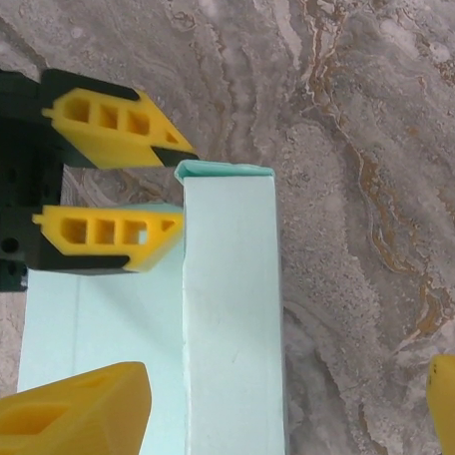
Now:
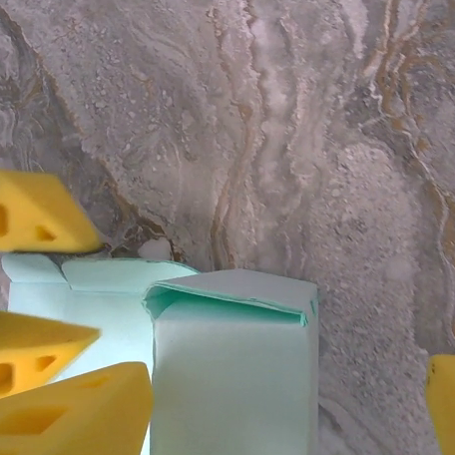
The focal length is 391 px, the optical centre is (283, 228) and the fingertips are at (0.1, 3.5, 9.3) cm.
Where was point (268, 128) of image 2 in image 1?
[237, 117]
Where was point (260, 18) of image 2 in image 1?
[228, 47]
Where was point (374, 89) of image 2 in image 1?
[308, 88]
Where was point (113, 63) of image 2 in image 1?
[118, 79]
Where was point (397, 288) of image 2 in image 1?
[333, 216]
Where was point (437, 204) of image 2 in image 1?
[356, 158]
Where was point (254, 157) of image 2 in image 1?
[227, 137]
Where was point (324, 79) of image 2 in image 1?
[274, 83]
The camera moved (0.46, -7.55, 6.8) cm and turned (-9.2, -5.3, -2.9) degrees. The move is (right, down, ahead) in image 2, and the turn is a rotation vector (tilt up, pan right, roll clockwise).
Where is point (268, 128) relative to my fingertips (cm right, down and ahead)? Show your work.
Same point in image 1: (237, 117)
Lens distortion: small
With the camera's turn undone = (237, 117) rotated by (9.2, 5.3, 2.9) degrees = (279, 45)
Disparity in y = 45 - 128 = -83 px
Pixels from centre = 45 - 228 = -183 px
Depth = (focal length * move down - pixels from centre * move ahead) / disparity = (391 * (-7.55) - (-183) * 6.8) / (-83) = (-2952.05 - (-1244.4)) / (-83) = -1707.65 / (-83) = 20.6 cm
Right of the camera = (x - centre x) * depth / focal length = (268 - 283) * 20.6 / 391 = -0.8 cm
Down from the camera = (y - centre y) * depth / focal length = (128 - 228) * 20.6 / 391 = -5.3 cm
Offset = (right, down, depth) - fingertips = (-0.8, -5.3, 20.6) - (0.1, 3.5, 9.3) = (-0.9, -8.8, 11.3) cm
Would the fingertips close on that exact spot? no
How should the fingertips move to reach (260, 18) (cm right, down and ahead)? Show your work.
Same point in image 1: (228, 47)
Lens distortion: small
With the camera's turn undone = (228, 47) rotated by (9.2, 5.3, 2.9) degrees = (273, -36)
Disparity in y = -36 - 18 = -54 px
Pixels from centre = -36 - 228 = -264 px
Depth = (focal length * move down - pixels from centre * move ahead) / disparity = (391 * (-7.55) - (-264) * 6.8) / (-54) = (-2952.05 - (-1795.2)) / (-54) = -1156.85 / (-54) = 21.4 cm
Right of the camera ~ -1.3 cm
Down from the camera ~ -11.7 cm
Offset = (right, down, depth) - fingertips = (-1.3, -11.7, 21.4) - (0.1, 3.5, 9.3) = (-1.4, -15.2, 12.1) cm
Would the fingertips close on that exact spot? no
